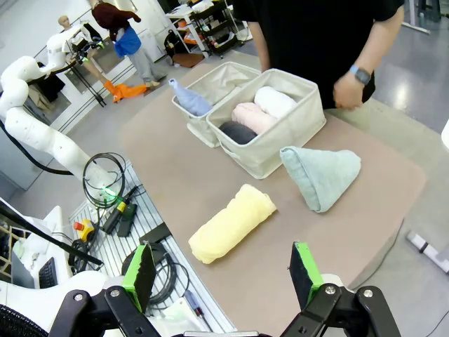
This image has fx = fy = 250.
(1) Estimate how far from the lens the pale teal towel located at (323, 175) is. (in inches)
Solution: approx. 19.9 inches
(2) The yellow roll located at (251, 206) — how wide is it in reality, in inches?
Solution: approx. 3.3 inches
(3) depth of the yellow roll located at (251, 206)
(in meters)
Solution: approx. 0.591 meters
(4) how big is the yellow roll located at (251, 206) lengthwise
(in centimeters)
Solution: approx. 21.9 centimeters
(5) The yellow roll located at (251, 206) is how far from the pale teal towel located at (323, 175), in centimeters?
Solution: approx. 18.3 centimeters
